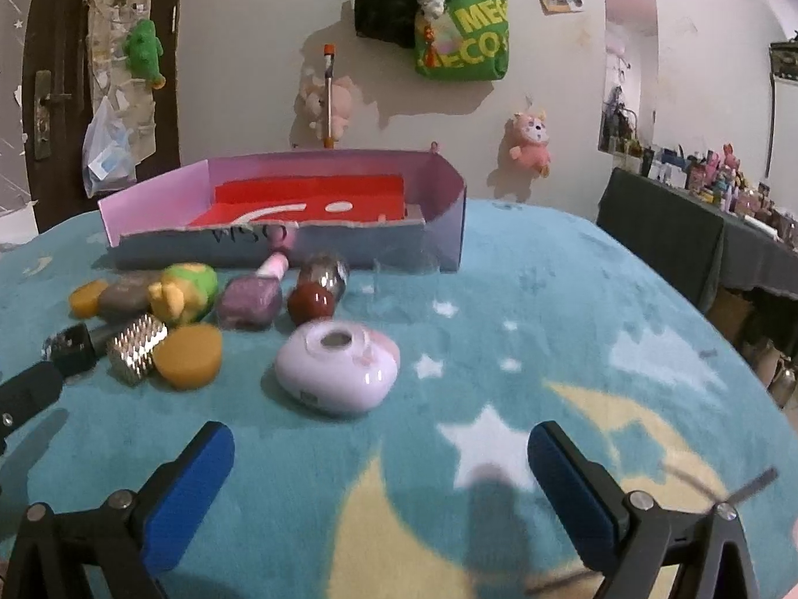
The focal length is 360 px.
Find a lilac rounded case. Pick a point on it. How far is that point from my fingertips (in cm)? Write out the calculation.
Where the fingertips would meet: at (382, 420), depth ≈ 12.9 cm
Lilac rounded case: at (337, 369), depth ≈ 13.6 cm
Forward = object depth - fingertip depth = 13.6 - 12.9 = 0.7 cm
Right of the fingertips ≈ -1.7 cm
Down from the fingertips ≈ -1.8 cm
Total distance = √(forward² + right² + down²) = √(0.7² + (-1.7)² + (-1.8)²) = 2.6 cm
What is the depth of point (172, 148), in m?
1.168
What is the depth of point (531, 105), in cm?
108.2
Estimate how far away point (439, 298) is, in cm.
22.8
